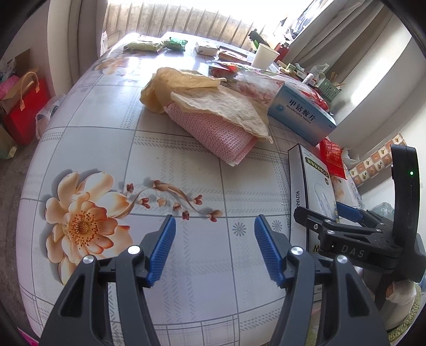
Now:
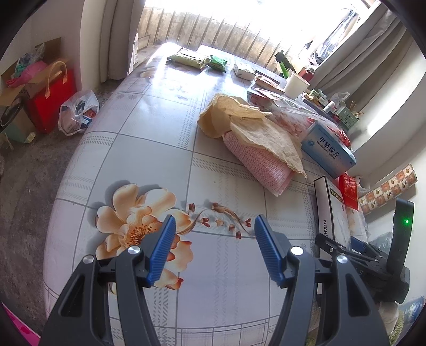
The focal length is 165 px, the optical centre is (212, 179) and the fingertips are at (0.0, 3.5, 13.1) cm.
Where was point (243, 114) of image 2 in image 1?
[192, 84]
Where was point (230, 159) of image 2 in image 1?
[177, 132]
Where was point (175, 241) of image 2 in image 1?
[113, 226]
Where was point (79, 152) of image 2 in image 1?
[36, 152]
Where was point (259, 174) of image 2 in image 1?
[209, 143]
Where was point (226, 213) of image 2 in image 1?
[169, 190]
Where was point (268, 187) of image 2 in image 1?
[222, 157]
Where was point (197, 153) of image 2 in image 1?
[140, 131]
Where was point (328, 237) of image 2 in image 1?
[308, 210]
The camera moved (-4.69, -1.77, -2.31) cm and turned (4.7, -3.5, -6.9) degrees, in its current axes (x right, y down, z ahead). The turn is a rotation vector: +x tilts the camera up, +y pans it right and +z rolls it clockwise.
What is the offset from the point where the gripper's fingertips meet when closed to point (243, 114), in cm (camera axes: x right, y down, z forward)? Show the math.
Match in image 1: (192, 84)
Lens distortion: too large to triangulate
Depth ≈ 21.8 cm
Right of the camera ≈ 4.3 cm
Down from the camera ≈ -9.3 cm
Offset = (right, down, depth) − fingertips = (4.3, -9.3, 21.8) − (0.0, 3.5, 13.1) = (4.3, -12.8, 8.7) cm
Is that point where the fingertips would close? no
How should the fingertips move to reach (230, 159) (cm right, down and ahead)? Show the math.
Match in image 1: (177, 132)
Lens distortion: small
With the camera's turn undone = (177, 132) rotated by (-4.7, 3.5, 6.9) degrees = (193, 144)
Parallax in x = 193 − 230 = -37 px
Pixels from centre = 193 − 212 = -19 px
Depth = (focal length × move right − pixels from centre × move ahead) ÷ parallax = (165 × (-4.69) − (-19) × (-2.31)) ÷ (-37) = (-773.85 − 43.89) ÷ (-37) = -817.74 ÷ (-37) = 22.1 cm
Right of the camera = (x − centre x) × depth ÷ focal length = (230 − 212) × 22.1 ÷ 165 = 2.4 cm
Down from the camera = (y − centre y) × depth ÷ focal length = (159 − 179) × 22.1 ÷ 165 = -2.7 cm
Offset = (right, down, depth) − fingertips = (2.4, -2.7, 22.1) − (0.0, 3.5, 13.1) = (2.4, -6.2, 9.0) cm
Is that point where the fingertips would close? no
